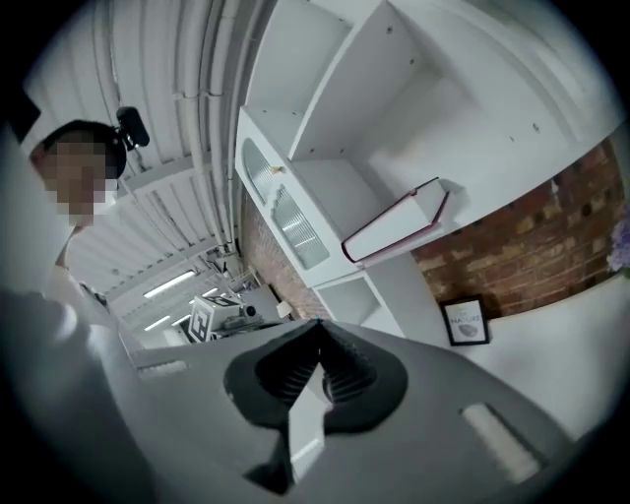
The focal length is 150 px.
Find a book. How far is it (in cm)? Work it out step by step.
Location: (394, 232)
Endpoints: (387, 209), (406, 239)
Size in the image = sqrt((406 - 387)^2 + (239 - 209)^2) = 36 px
Real size: about 5.0 cm
Distance = focal length * real size / size in the image = 150 * 5.0 / 36 = 20.8 cm
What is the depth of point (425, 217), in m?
0.164
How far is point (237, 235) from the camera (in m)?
2.931
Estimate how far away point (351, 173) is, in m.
0.454
